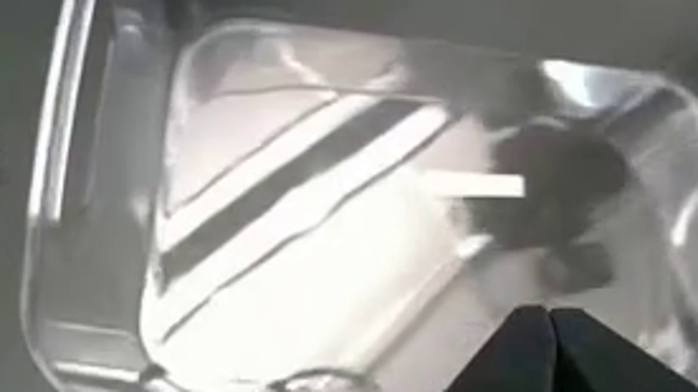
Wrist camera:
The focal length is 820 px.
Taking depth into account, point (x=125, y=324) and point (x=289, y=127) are 9.7 cm apart.
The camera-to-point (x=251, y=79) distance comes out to 33.9 cm.
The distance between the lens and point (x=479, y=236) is 33.2 cm.
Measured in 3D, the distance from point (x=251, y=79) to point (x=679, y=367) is 21.3 cm.
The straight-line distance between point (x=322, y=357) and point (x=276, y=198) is 6.4 cm.
